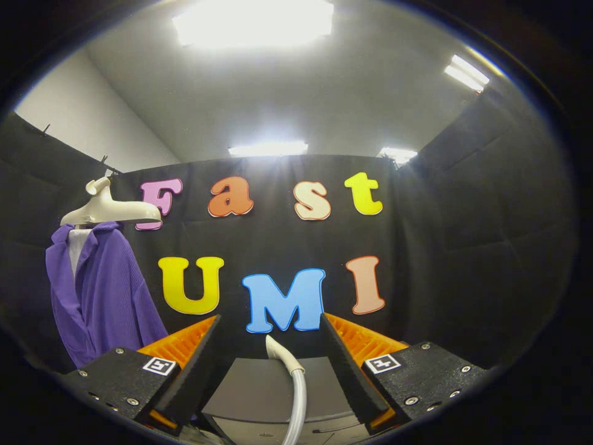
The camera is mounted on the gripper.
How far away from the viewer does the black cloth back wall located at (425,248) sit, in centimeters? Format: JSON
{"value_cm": 74.3}
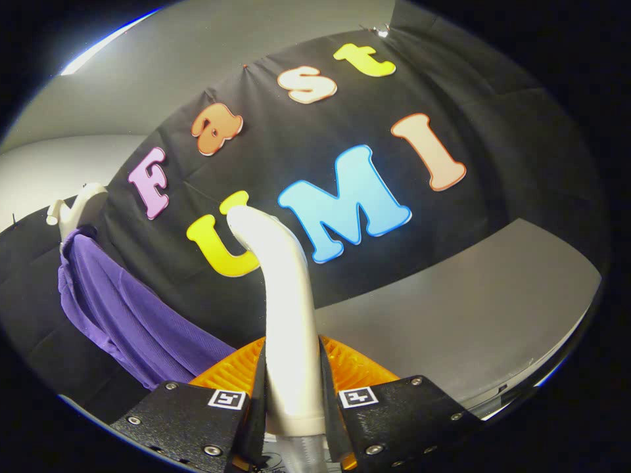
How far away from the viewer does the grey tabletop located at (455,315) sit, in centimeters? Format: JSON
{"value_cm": 24.5}
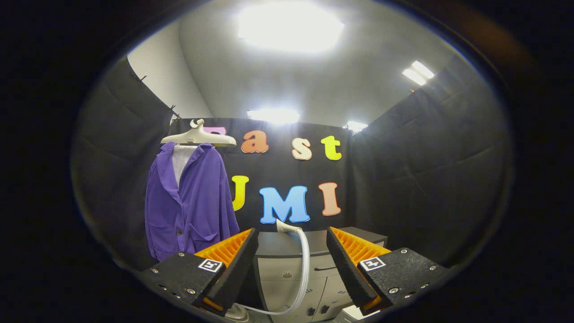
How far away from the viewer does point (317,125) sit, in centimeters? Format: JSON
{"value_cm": 137.9}
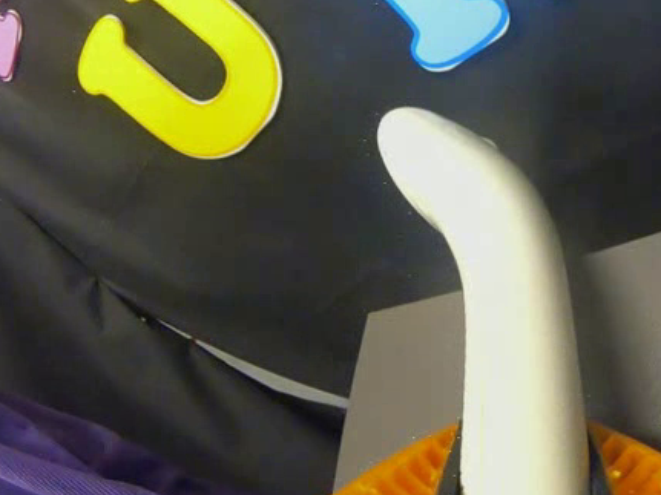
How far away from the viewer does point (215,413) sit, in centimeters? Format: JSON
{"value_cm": 99.5}
